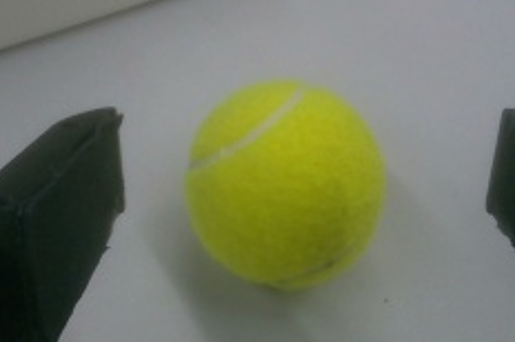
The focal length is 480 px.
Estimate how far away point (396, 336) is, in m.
0.166
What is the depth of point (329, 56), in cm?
26.1
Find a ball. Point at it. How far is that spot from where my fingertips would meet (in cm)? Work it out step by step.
Where the fingertips would meet: at (301, 130), depth ≈ 11.2 cm
Ball: at (287, 180), depth ≈ 13.4 cm
Ahead = object depth − fingertip depth = 13.4 − 11.2 = 2.2 cm
Right of the fingertips ≈ -0.2 cm
Down from the fingertips ≈ 1.5 cm
Distance = √(ahead² + right² + down²) = √(2.2² + (-0.2)² + 1.5²) = 2.7 cm
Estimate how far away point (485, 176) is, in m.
0.215
